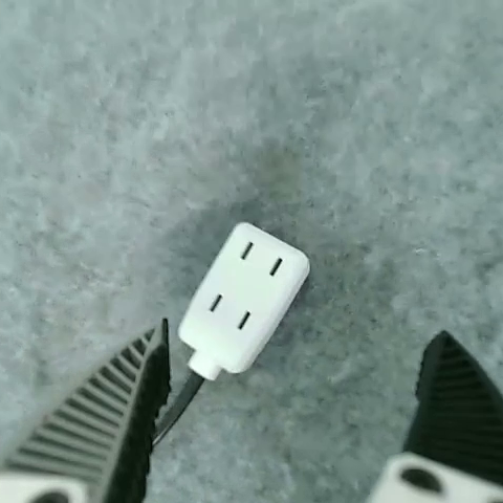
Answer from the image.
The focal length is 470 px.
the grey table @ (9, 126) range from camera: 23 cm.
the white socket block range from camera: 17 cm.
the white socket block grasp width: 3 cm.
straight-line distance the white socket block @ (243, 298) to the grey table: 15 cm.
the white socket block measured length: 5 cm.
